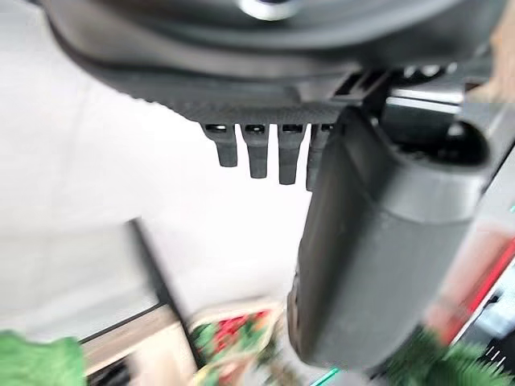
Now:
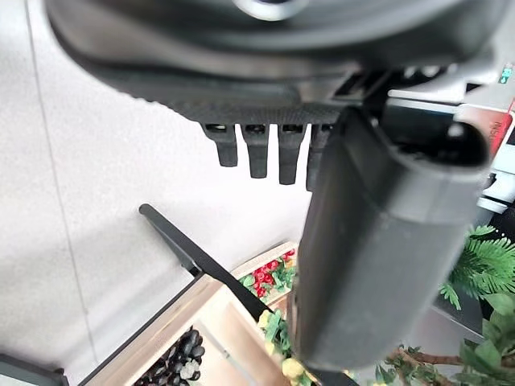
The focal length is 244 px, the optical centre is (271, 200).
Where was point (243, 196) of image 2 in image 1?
[232, 238]
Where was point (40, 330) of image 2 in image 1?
out of view
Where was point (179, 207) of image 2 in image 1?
[166, 231]
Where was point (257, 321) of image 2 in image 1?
[193, 373]
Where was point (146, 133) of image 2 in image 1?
[160, 157]
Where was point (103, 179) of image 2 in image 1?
[105, 186]
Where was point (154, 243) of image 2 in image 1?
[128, 259]
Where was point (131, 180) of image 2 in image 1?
[130, 194]
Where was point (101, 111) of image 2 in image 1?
[127, 128]
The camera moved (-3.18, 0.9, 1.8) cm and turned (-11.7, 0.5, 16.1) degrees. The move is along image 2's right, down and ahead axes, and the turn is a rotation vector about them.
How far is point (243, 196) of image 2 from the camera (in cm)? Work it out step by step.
Same point in image 1: (232, 238)
Lens distortion: small
With the camera's turn undone = (232, 238) rotated by (11.7, -0.5, -16.1) degrees = (235, 198)
Parallax in x = 235 - 243 = -8 px, too small to triangulate
Depth by eye ~ 93.0 cm
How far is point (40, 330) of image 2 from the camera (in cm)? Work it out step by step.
Same point in image 1: out of view, so can't triangulate
Depth by eye ~ 56.5 cm
